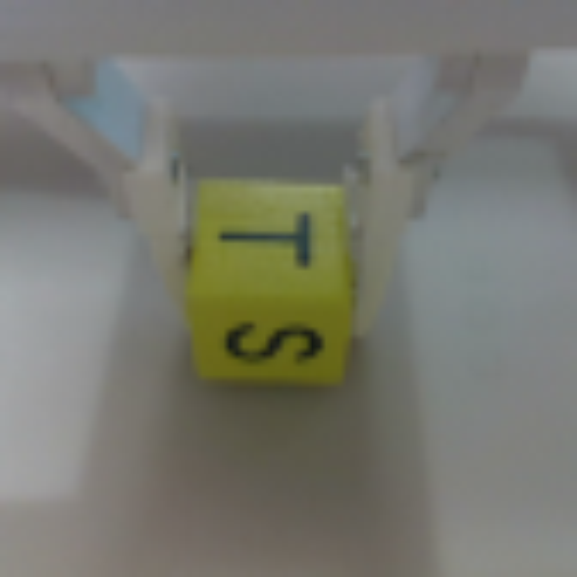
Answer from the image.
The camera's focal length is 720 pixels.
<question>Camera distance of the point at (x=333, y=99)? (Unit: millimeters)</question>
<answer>It's roughly 241 mm from the lens.</answer>
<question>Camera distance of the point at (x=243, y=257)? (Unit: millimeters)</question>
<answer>It's 161 mm away.</answer>
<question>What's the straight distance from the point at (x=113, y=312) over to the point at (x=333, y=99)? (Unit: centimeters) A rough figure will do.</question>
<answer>Close to 11 cm.</answer>
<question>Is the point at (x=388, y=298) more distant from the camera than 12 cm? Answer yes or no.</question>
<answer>Yes</answer>
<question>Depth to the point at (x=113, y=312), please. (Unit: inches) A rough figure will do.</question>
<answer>About 7 in from the camera.</answer>
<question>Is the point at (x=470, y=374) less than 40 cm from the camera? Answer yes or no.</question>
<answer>Yes</answer>
